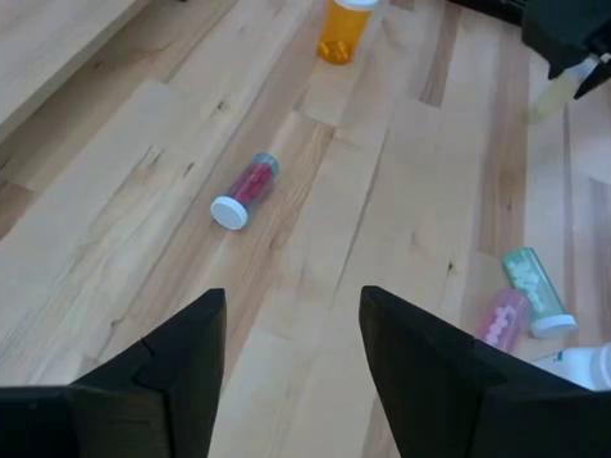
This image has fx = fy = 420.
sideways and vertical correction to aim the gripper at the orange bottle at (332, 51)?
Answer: 6.6 centimeters right / 8.6 centimeters up
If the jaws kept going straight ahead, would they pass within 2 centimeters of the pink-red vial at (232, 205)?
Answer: no
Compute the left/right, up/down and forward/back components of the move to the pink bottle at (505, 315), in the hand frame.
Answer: 16.5 centimeters right / 9.7 centimeters down / 15.7 centimeters forward
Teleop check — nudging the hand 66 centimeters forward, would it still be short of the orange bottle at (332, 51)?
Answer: no
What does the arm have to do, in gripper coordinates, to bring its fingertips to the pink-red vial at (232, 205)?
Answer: 2.6 centimeters left / 2.3 centimeters down / 17.9 centimeters forward
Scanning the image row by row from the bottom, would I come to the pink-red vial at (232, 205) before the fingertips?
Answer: no
